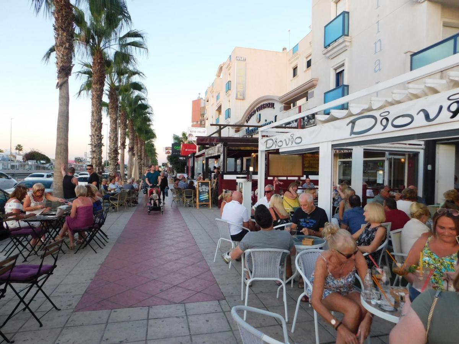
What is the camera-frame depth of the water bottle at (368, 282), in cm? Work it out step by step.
Edges: (369, 269), (368, 300)
Real size across the view ~ 23.9 cm
Size in pixels = sqrt((369 - 368)**2 + (300 - 269)**2) = 31 px
Focal length ~ 300 px
Distance = focal length * real size / size in pixels = 300 * 23.9 / 31 = 231.3 cm
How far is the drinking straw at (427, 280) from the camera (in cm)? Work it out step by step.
Edges: (425, 268), (422, 292)
Real size across the view ~ 16.2 cm
Size in pixels = sqrt((425 - 422)**2 + (292 - 268)**2) = 24 px
Distance = focal length * real size / size in pixels = 300 * 16.2 / 24 = 202.5 cm
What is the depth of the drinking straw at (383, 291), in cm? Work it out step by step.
Edges: (372, 275), (393, 306)
Real size across the view ~ 28.6 cm
Size in pixels = sqrt((393 - 372)**2 + (306 - 275)**2) = 37 px
Distance = focal length * real size / size in pixels = 300 * 28.6 / 37 = 231.9 cm
